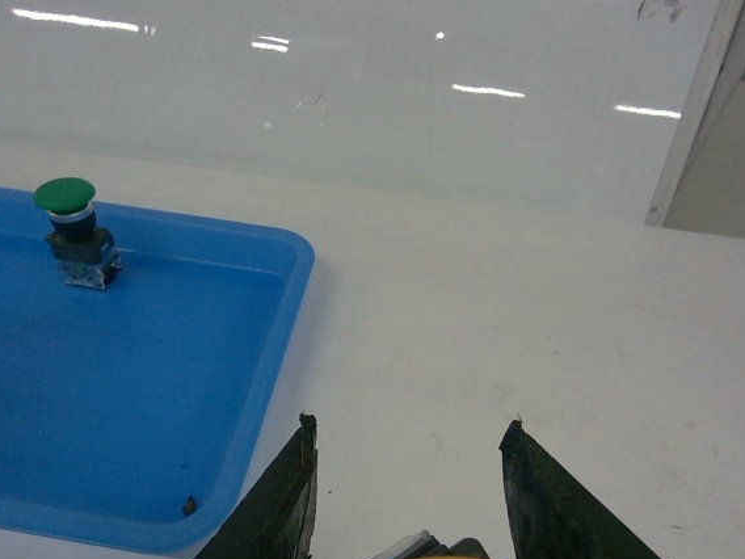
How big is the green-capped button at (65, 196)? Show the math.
True size ~ 3.8 cm
Endpoints: (34, 196), (93, 196)
Apparent size = 93 - 34 = 59 px
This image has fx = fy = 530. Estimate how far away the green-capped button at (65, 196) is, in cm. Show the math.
Distance from the camera = focal length * true size / apparent size = 530 * 3.8 / 59 = 34.1 cm
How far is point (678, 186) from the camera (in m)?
0.549
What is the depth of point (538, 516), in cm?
8.4
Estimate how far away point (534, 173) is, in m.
0.550
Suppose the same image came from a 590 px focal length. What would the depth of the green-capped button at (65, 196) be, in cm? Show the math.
Distance from the camera = focal length * true size / apparent size = 590 * 3.8 / 59 = 38.0 cm
